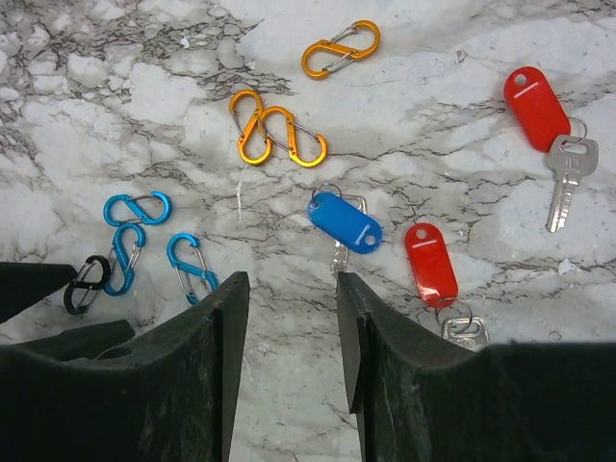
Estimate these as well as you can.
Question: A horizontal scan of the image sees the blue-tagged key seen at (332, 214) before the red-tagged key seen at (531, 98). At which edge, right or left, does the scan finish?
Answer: right

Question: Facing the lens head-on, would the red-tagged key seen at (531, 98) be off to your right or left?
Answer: left

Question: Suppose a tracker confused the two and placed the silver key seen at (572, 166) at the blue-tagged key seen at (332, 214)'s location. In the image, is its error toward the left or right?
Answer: left

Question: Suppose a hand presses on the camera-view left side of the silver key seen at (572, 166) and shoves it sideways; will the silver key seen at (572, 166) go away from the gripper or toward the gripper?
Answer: away from the gripper

